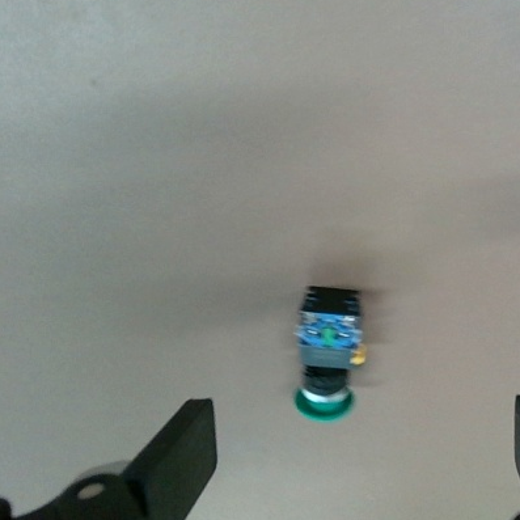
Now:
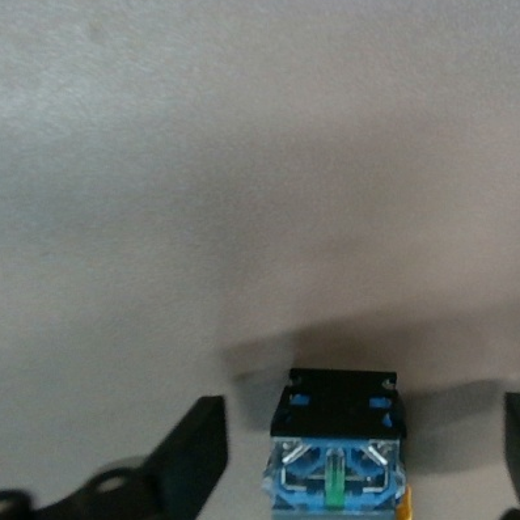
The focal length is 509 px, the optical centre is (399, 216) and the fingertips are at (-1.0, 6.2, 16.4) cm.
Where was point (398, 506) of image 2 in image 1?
[358, 348]
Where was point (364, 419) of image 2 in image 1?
[342, 307]
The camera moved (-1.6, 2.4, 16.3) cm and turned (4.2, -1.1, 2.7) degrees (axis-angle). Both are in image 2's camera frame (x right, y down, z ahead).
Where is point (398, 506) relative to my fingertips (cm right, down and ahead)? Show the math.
Match in image 1: (358, 348)
Lens distortion: small
With the camera's turn undone = (358, 348) rotated by (-4.2, 1.1, -2.7) degrees = (374, 390)
Disparity in y = 390 - 506 = -116 px
Pixels from centre = 390 - 216 = 174 px
Depth = (focal length * move down - pixels from centre * move ahead) / disparity = (509 * 2.4 - 174 * 16.3) / (-116) = (1221.6 - 2836.2) / (-116) = -1614.6 / (-116) = 13.9 cm
Right of the camera = (x - centre x) * depth / focal length = (398 - 399) * 13.9 / 509 = 0.0 cm
Down from the camera = (y - centre y) * depth / focal length = (506 - 216) * 13.9 / 509 = 7.9 cm
Offset = (right, down, depth) - fingertips = (0.0, 7.9, 13.9) - (-1.0, 6.2, 16.4) = (1.0, 1.7, -2.5) cm
Would the fingertips close on that exact spot? maybe
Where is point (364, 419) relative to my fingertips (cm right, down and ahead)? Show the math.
Match in image 1: (342, 307)
Lens distortion: small
With the camera's turn undone = (342, 307) rotated by (-4.2, 1.1, -2.7) degrees = (356, 348)
Disparity in y = 348 - 419 = -71 px
Pixels from centre = 348 - 216 = 132 px
Depth = (focal length * move down - pixels from centre * move ahead) / disparity = (509 * 2.4 - 132 * 16.3) / (-71) = (1221.6 - 2151.6) / (-71) = -930 / (-71) = 13.1 cm
Right of the camera = (x - centre x) * depth / focal length = (364 - 399) * 13.1 / 509 = -0.9 cm
Down from the camera = (y - centre y) * depth / focal length = (419 - 216) * 13.1 / 509 = 5.2 cm
Offset = (right, down, depth) - fingertips = (-0.9, 5.2, 13.1) - (-1.0, 6.2, 16.4) = (0.1, -1.0, -3.3) cm
Would the fingertips close on that exact spot? maybe
